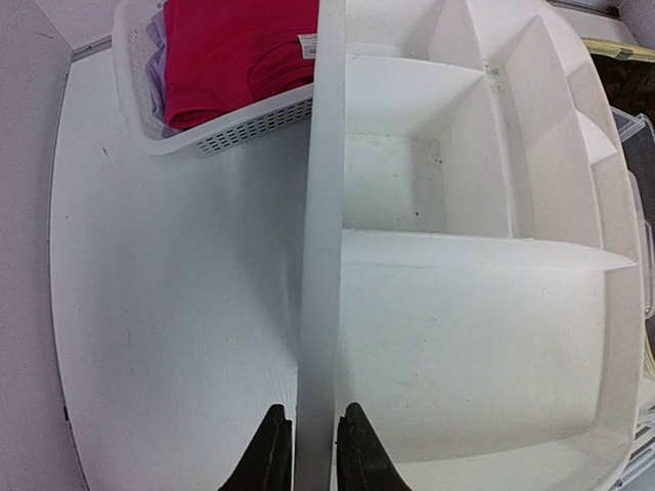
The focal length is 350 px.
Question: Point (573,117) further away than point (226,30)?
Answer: no

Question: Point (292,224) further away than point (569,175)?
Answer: yes

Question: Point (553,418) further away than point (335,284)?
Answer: yes

